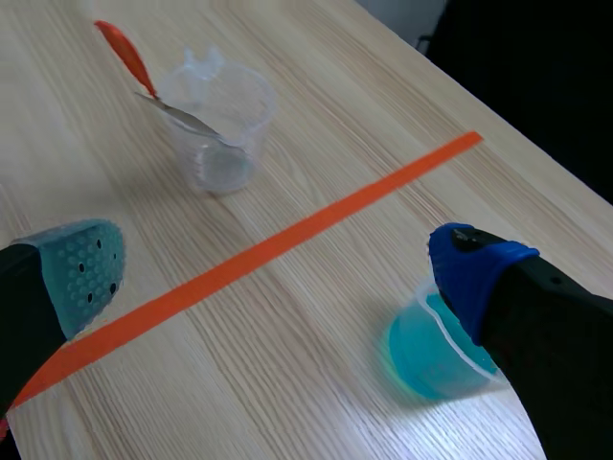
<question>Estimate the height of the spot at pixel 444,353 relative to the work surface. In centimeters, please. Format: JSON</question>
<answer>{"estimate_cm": 7.9}</answer>
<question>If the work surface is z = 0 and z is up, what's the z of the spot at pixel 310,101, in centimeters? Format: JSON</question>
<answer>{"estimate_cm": 0.0}</answer>
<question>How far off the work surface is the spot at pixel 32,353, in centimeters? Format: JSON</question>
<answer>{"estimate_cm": 19.8}</answer>
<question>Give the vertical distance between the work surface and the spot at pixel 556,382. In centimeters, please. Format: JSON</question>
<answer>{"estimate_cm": 22.7}</answer>
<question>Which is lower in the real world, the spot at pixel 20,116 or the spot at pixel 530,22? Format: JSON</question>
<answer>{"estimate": "spot at pixel 20,116"}</answer>
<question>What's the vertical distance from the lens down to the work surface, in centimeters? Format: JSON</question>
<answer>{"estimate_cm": 29.1}</answer>
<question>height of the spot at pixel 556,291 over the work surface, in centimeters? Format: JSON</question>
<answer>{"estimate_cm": 23.6}</answer>
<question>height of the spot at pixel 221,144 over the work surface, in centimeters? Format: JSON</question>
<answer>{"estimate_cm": 7.7}</answer>
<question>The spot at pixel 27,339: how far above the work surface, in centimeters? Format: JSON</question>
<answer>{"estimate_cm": 20.2}</answer>
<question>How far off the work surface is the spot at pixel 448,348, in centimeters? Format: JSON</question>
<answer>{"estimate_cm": 8.6}</answer>
